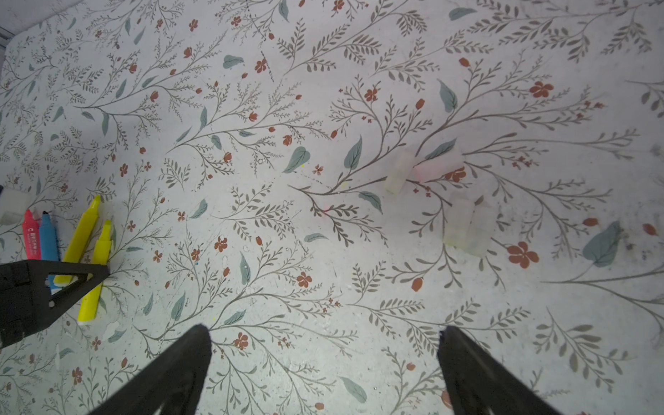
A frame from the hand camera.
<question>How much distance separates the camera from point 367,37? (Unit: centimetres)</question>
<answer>24.8 centimetres.</answer>
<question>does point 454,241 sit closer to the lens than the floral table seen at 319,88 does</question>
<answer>Yep.</answer>
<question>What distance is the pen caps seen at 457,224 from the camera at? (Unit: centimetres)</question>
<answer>19.7 centimetres.</answer>
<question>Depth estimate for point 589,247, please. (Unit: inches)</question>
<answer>6.9 inches.</answer>
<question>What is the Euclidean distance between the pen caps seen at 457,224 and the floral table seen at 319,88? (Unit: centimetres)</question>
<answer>18.5 centimetres.</answer>
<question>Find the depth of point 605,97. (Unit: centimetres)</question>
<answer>18.4 centimetres.</answer>
